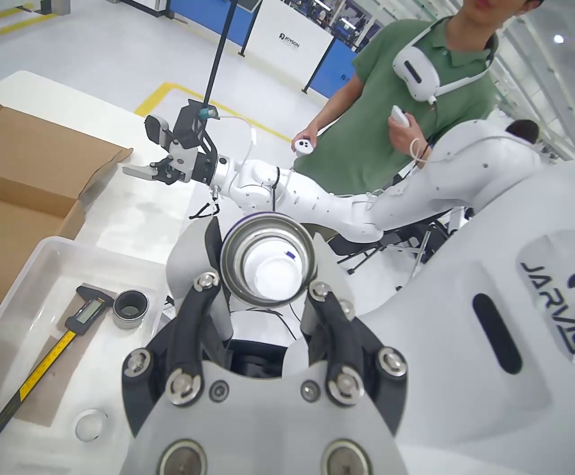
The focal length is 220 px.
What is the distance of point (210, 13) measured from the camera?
3.498 meters

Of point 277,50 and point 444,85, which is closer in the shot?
point 444,85

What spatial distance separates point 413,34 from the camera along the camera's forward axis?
575mm

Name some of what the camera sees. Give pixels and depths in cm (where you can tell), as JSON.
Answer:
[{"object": "short black sleeve", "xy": [130, 308], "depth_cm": 35.7}, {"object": "tray", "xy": [27, 265]}, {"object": "digital caliper", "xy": [68, 335], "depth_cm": 32.3}]

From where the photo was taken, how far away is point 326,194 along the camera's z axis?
51.1 cm

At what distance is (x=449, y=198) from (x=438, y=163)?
2.30 inches

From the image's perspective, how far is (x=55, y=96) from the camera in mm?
559

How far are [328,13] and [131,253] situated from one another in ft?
19.018

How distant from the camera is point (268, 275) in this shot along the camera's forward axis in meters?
0.098

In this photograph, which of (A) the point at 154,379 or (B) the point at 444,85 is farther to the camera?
(B) the point at 444,85

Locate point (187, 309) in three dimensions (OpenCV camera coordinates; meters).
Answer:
(-0.033, 0.027, 0.083)

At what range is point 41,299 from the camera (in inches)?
12.91

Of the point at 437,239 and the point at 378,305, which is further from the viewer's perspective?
the point at 437,239

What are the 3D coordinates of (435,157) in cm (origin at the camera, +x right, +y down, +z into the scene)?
(26.9, -13.6, 34.0)

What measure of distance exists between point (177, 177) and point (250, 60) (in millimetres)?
5054

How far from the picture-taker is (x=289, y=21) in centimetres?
360.1

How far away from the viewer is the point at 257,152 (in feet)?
8.200

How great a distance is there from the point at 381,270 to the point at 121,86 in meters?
3.247
